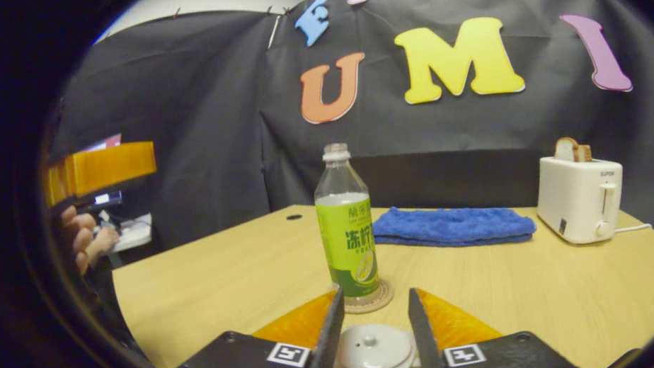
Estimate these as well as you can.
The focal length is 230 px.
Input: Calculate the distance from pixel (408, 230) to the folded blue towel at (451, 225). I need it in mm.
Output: Straight line: 90 mm.
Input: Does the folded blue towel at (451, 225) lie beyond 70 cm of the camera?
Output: nope
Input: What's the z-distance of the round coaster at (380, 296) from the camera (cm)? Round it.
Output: Roughly 24 cm.
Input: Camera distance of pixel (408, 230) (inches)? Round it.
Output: It's 16 in away.
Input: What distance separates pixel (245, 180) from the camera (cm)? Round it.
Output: About 103 cm from the camera.
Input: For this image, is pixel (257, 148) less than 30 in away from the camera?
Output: nope
